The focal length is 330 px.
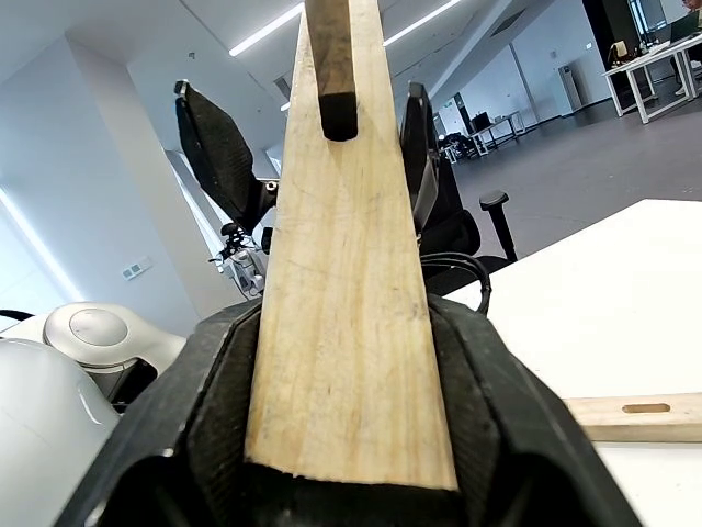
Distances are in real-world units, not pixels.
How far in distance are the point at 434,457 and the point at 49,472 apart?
20.5 centimetres

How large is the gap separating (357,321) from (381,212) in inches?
1.29

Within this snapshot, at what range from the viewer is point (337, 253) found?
0.287ft

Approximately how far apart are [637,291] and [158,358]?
0.57m

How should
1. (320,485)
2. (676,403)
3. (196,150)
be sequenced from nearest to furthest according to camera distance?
1. (320,485)
2. (196,150)
3. (676,403)

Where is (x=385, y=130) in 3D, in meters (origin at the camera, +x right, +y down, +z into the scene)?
(0.012, -0.050, 0.108)

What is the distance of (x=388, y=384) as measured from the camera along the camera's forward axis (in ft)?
0.23

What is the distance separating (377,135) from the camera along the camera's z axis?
0.10m

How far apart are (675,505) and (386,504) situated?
0.989 ft

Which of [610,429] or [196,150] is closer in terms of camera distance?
[196,150]

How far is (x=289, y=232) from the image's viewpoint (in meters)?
0.09

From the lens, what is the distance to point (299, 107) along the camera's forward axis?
0.12 metres

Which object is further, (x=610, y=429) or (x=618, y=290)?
(x=618, y=290)

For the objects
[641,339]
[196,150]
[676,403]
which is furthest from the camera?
[641,339]

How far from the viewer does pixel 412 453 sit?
65 mm

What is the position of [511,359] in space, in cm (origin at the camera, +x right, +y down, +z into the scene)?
(3.0, 1.4, 6.2)

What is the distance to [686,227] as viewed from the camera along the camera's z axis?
50.4 cm

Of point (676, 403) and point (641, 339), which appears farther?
point (641, 339)

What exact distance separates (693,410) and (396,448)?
12.77 inches

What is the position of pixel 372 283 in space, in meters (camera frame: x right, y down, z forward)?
(0.006, 0.000, 0.083)

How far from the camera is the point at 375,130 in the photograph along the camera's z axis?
0.350ft

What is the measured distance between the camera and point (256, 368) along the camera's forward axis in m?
0.07
